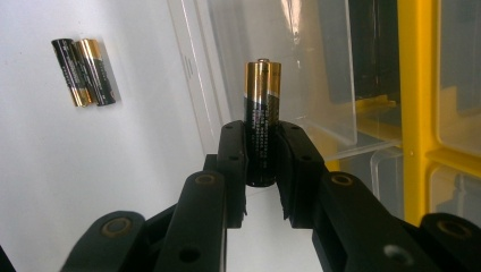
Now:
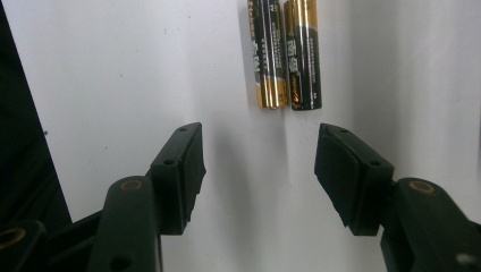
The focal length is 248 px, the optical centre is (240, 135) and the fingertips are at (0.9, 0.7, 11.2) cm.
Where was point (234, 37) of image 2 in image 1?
[54, 63]
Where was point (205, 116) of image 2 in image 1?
[45, 114]
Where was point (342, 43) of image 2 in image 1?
[126, 63]
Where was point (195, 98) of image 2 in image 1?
[35, 103]
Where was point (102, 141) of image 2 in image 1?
out of view
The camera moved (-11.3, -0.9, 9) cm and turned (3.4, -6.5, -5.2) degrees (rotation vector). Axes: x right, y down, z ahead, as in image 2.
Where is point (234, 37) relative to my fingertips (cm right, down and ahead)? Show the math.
Match in image 1: (54, 63)
Lens distortion: small
Corrected for the turn = (54, 63) rotated by (-3.4, 6.5, 5.2) degrees = (103, 69)
Disparity in x = 103 - 234 = -131 px
Pixels from centre = 103 - 240 = -137 px
Depth = (focal length × move right - pixels from centre × move ahead) / disparity = (248 × (-11.3) - (-137) × 9) / (-131) = (-2802.4 - (-1233)) / (-131) = -1569.4 / (-131) = 12.0 cm
Right of the camera = (x - centre x) × depth / focal length = (234 - 240) × 12.0 / 248 = -0.3 cm
Down from the camera = (y - centre y) × depth / focal length = (37 - 135) × 12.0 / 248 = -4.7 cm
From the fingertips = (right, down, depth) - fingertips = (-0.3, -4.7, 12.0) - (0.9, 0.7, 11.2) = (-1.2, -5.4, 0.8) cm
Would closing now pinch that exact spot? no
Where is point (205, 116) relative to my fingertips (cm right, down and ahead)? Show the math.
Match in image 1: (45, 114)
Lens distortion: small
Corrected for the turn = (45, 114) rotated by (-3.4, 6.5, 5.2) degrees = (90, 115)
Disparity in x = 90 - 205 = -115 px
Pixels from centre = 90 - 240 = -150 px
Depth = (focal length × move right - pixels from centre × move ahead) / disparity = (248 × (-11.3) - (-150) × 9) / (-115) = (-2802.4 - (-1350)) / (-115) = -1452.4 / (-115) = 12.6 cm
Right of the camera = (x - centre x) × depth / focal length = (205 - 240) × 12.6 / 248 = -1.8 cm
Down from the camera = (y - centre y) × depth / focal length = (116 - 135) × 12.6 / 248 = -1.0 cm
From the fingertips = (right, down, depth) - fingertips = (-1.8, -1.0, 12.6) - (0.9, 0.7, 11.2) = (-2.7, -1.7, 1.4) cm
Would closing now pinch that exact spot? no
